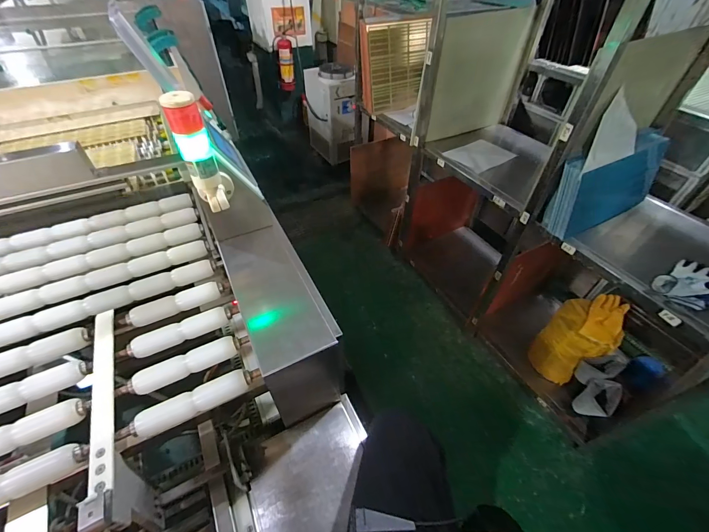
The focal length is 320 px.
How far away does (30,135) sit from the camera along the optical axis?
1.263m

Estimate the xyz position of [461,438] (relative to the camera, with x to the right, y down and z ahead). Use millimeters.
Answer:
(486, 787, 1441)

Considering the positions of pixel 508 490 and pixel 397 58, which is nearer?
pixel 508 490

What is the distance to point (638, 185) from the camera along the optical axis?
4.319 feet

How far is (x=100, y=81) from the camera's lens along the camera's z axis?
4.186 feet

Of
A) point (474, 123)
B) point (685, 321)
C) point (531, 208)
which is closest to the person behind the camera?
point (685, 321)

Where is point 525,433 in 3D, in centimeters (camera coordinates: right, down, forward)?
(81.7, 79.9, 150.8)

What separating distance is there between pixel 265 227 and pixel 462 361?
4.621ft

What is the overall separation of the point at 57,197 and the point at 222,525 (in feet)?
3.147

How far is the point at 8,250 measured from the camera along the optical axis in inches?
33.06

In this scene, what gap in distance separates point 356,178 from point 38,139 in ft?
5.601

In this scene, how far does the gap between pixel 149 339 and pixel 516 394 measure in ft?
5.329

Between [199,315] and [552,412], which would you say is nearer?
[199,315]

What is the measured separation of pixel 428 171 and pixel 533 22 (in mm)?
1304

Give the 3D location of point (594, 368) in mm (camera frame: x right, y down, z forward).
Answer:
(1011, 431, 1331)

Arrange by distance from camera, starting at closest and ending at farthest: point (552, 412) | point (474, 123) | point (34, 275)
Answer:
1. point (34, 275)
2. point (552, 412)
3. point (474, 123)

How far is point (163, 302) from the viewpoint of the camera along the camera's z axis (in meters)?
0.692

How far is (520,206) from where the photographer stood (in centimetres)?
120.2

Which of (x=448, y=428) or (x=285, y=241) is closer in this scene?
(x=285, y=241)

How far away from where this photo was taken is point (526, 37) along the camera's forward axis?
146.1 centimetres

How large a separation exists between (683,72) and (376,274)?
1541 millimetres

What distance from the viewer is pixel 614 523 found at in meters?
1.216

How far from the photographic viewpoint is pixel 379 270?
2070 millimetres
